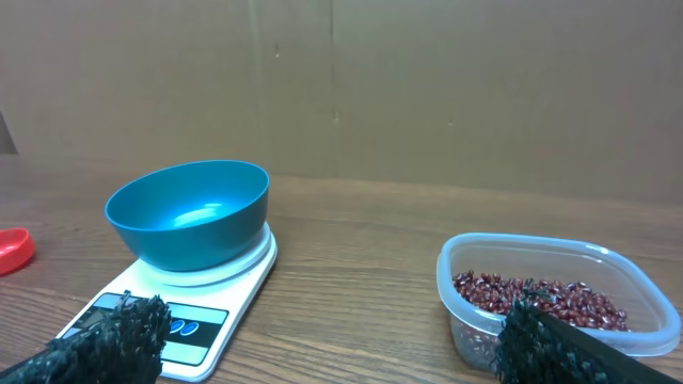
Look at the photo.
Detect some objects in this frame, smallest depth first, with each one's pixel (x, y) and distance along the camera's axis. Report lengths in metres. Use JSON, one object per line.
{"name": "clear plastic container", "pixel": [654, 324], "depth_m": 0.245}
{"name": "white kitchen scale", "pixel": [207, 306], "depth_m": 0.327}
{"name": "blue bowl", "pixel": [194, 216], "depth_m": 0.441}

